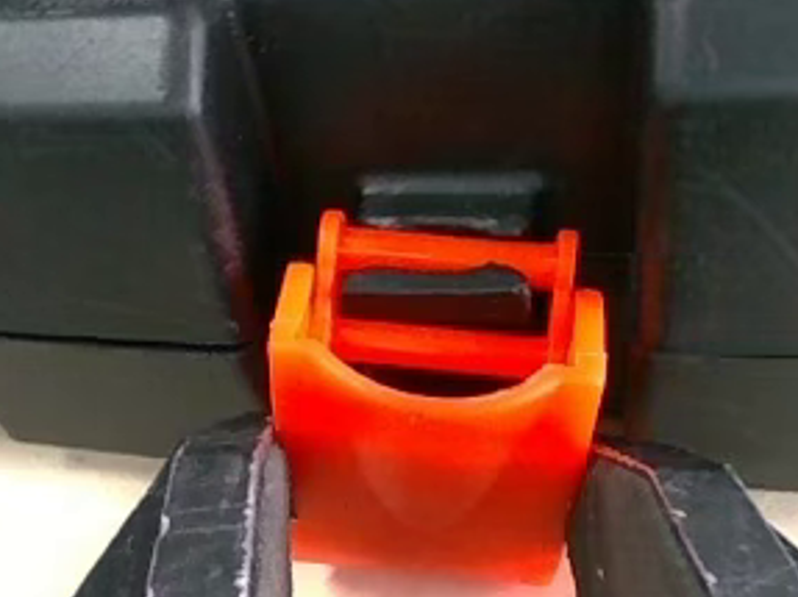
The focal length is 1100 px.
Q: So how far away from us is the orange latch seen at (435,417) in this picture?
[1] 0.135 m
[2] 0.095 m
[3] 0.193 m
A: 2
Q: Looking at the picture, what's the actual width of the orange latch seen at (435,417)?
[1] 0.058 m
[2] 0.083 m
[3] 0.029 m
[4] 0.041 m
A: 3
